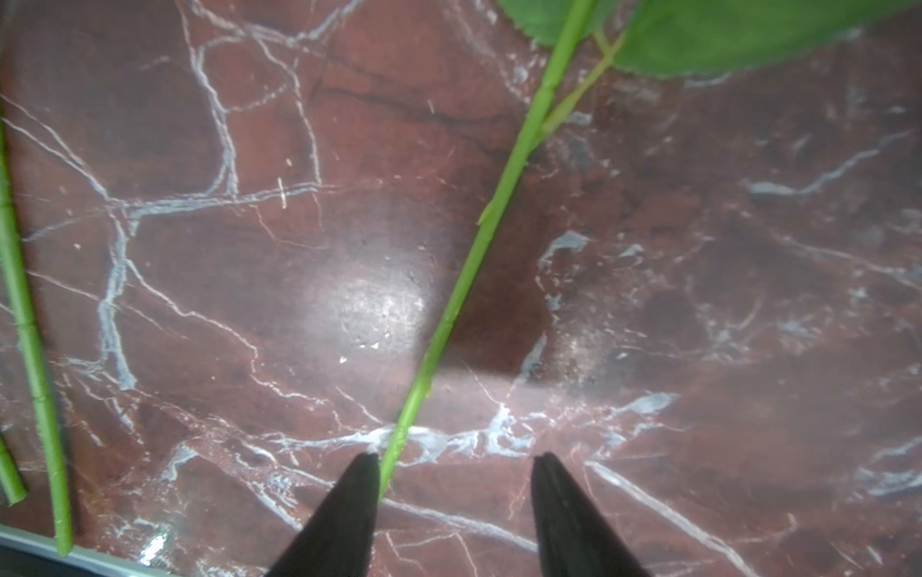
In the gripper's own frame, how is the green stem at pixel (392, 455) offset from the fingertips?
left 26 millimetres / down 30 millimetres / forward 27 millimetres

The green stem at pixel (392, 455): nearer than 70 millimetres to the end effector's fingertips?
yes

